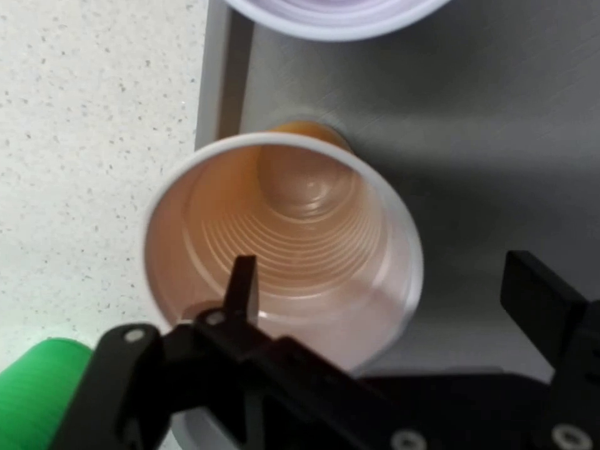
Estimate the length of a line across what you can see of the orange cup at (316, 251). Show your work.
True span: about 8.8 cm
Opposite edges: (147, 208), (423, 279)
Span in the image = sqrt((423 - 147)^2 + (279 - 208)^2) = 285 px
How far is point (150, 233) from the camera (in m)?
0.151
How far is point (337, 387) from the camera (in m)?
0.082
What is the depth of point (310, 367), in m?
0.088
